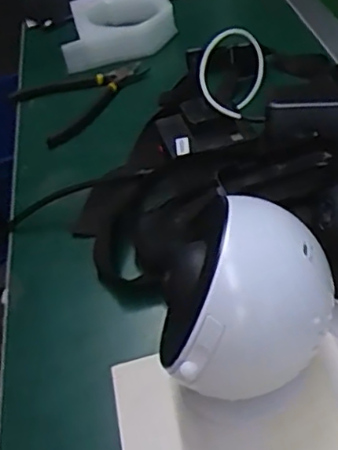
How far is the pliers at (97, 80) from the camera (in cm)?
65.0
